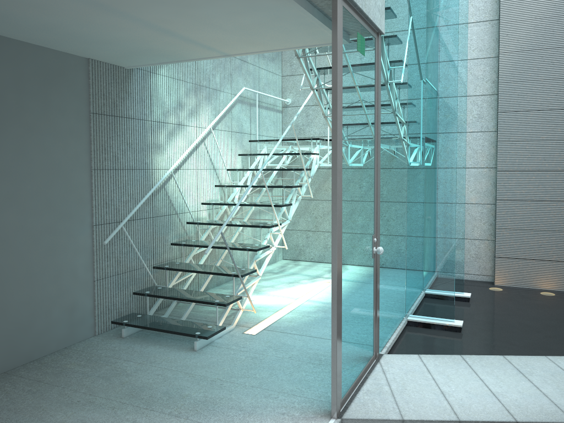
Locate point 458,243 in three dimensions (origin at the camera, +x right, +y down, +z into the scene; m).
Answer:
(1.70, 0.47, 4.70)

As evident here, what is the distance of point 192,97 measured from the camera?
4.61 m

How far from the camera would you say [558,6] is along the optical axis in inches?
193

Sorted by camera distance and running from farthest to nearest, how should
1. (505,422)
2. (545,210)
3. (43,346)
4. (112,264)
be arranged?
(545,210) → (112,264) → (43,346) → (505,422)

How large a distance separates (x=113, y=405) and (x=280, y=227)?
201 centimetres

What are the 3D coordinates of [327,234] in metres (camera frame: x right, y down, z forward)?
(0.59, 0.51, 6.24)

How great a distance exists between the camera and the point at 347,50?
2440mm

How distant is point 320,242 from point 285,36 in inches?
148

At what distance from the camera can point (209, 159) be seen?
4.88m

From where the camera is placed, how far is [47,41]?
300 cm

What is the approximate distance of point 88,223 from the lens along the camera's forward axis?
350 centimetres

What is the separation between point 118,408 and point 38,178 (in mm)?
1532

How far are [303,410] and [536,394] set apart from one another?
126cm

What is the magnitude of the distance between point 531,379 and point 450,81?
7.10 feet

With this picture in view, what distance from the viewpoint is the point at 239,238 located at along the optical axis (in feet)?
17.9

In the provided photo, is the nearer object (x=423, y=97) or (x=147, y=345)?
(x=147, y=345)

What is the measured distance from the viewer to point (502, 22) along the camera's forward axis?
16.9 feet

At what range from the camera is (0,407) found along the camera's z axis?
8.17 ft

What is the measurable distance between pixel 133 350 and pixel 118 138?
156cm

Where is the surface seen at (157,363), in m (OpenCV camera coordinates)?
(-0.78, 1.06, 3.05)

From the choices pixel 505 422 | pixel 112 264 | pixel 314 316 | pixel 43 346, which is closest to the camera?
pixel 505 422

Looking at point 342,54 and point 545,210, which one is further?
point 545,210

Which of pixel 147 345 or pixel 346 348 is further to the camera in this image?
pixel 147 345
